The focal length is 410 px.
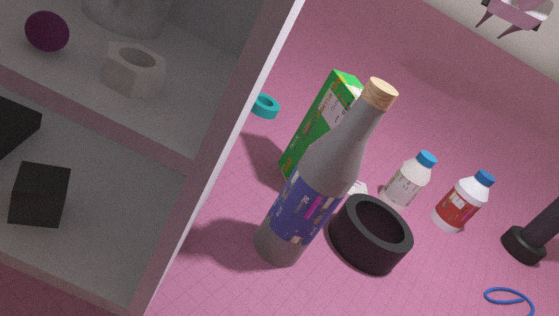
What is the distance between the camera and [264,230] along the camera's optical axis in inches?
18.25

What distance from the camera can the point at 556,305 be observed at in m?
0.688

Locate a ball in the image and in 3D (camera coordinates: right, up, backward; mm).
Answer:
[47,31], at (-146, 80, -259)

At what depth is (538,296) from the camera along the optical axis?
2.240 ft

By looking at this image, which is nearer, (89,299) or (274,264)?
(89,299)

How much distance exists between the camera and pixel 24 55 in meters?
0.261

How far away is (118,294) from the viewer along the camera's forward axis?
1.132ft

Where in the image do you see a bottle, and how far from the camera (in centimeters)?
[408, 181], 65.5 centimeters

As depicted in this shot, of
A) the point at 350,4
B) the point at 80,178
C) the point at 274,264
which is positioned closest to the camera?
the point at 80,178

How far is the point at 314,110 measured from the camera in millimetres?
574

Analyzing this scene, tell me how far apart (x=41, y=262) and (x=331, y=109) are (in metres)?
0.364

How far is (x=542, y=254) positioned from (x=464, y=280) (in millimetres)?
222

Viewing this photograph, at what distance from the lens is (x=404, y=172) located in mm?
659

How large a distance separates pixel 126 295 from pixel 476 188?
0.560 metres

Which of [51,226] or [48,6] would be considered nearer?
[48,6]

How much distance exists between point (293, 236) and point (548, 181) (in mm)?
1126

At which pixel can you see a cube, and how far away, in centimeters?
(38, 195), 33.8 centimeters

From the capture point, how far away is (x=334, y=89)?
1.778 ft

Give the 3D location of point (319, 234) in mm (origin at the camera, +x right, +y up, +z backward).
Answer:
(53, -102, -550)

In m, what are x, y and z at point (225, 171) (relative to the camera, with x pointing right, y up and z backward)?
(-0.073, -0.018, -0.565)
